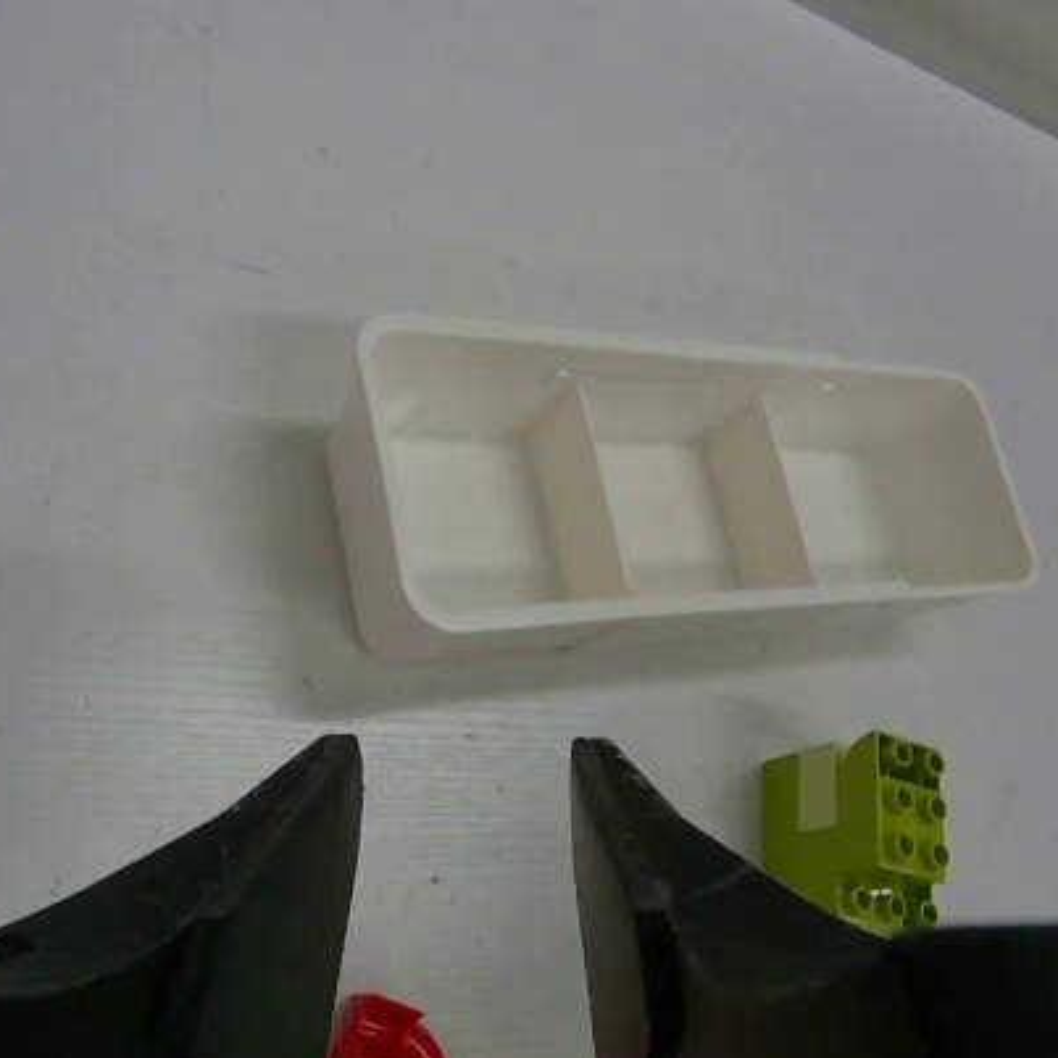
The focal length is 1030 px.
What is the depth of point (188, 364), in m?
0.33
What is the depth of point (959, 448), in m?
0.44
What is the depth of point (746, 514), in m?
0.41
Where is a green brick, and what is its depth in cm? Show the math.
Position in the image: (869, 830)
Opposite edges: (761, 834), (946, 834)
Size in pixels = 946 − 761 = 185 px
Actual size ≈ 6.5 cm
Depth = focal length × actual size ÷ size in pixels = 1030 × 6.5 ÷ 185 = 36.2 cm
